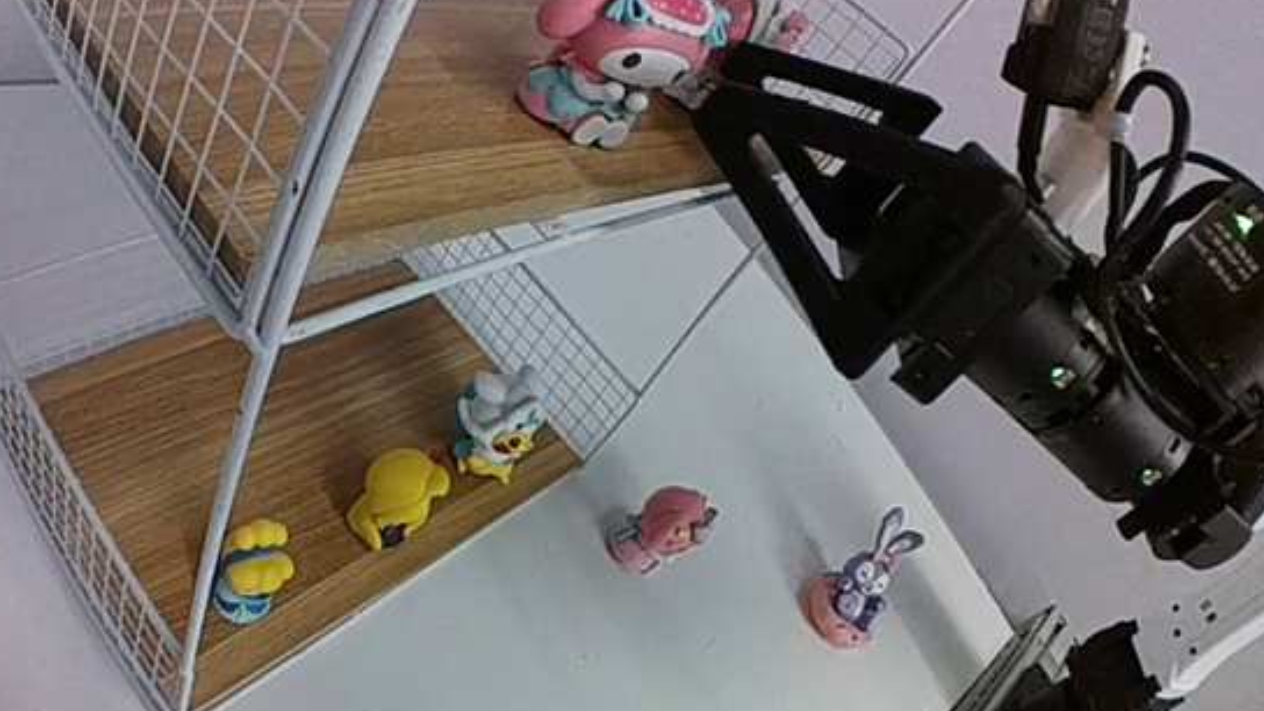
For the yellow toy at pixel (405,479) to end up horizontally centred in the image, which way sideways does it need to move?
=> right
The purple plastic bunny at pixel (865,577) is the target. Which way does the yellow toy have to move in the image to reach it, right or left?
=> right
Hey, can you tell me if the yellow toy is wider than 1.4 cm? (Y/N)
=> Y
What depth direction, closer to the camera or farther from it, takes the purple plastic bunny to the yellow toy?
=> closer
